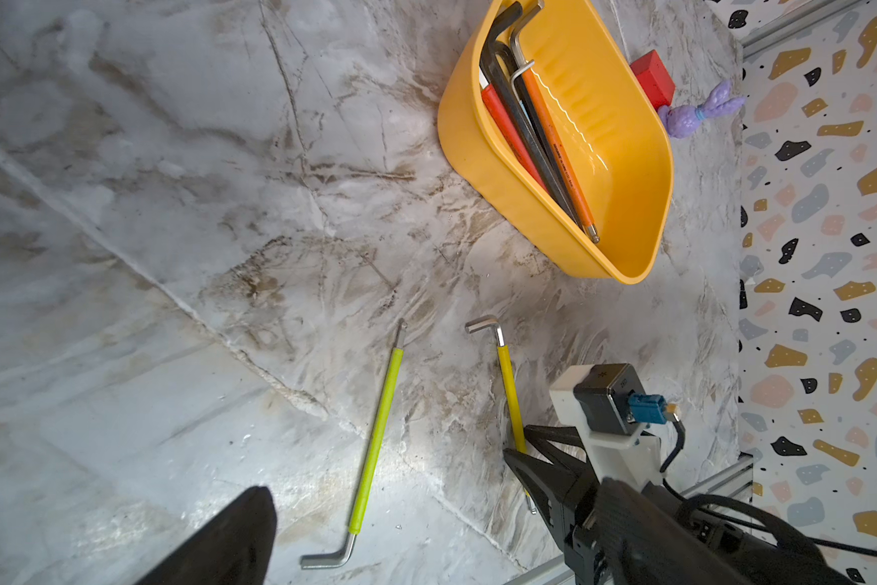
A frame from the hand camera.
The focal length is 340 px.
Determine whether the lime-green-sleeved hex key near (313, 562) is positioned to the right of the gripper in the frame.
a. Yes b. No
b. No

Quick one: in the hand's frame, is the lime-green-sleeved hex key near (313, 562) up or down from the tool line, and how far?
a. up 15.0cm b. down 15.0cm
b. down 15.0cm

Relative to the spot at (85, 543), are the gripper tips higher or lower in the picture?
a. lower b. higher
b. higher

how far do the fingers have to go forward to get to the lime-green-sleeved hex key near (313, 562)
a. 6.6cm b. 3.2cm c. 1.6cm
a. 6.6cm

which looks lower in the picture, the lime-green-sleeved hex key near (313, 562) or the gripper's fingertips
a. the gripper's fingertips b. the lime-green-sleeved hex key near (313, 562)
b. the lime-green-sleeved hex key near (313, 562)

